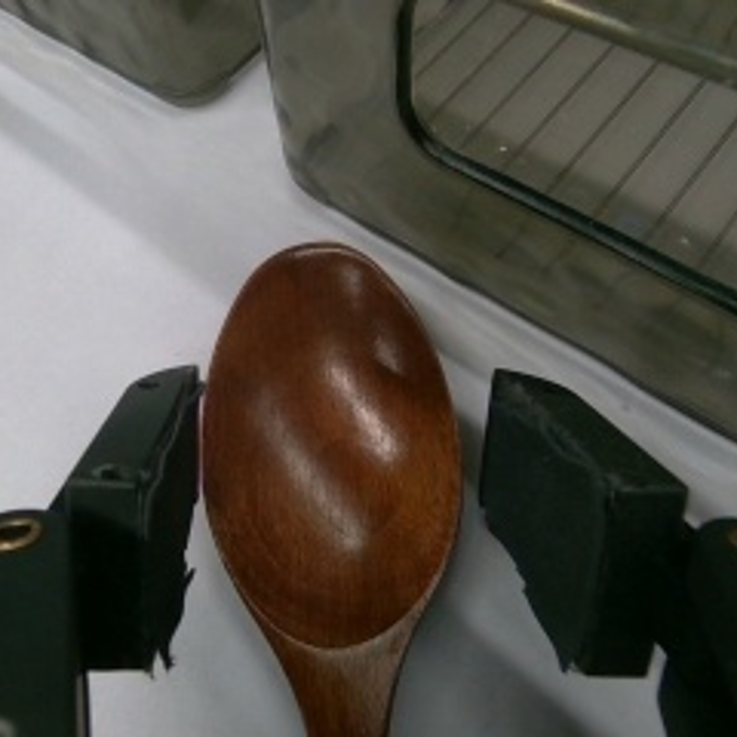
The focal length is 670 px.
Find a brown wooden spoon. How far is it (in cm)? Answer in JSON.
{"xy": [333, 462], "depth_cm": 8.8}
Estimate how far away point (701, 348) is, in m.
0.095
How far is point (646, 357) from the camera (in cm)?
10.5
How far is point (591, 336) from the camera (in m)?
0.111
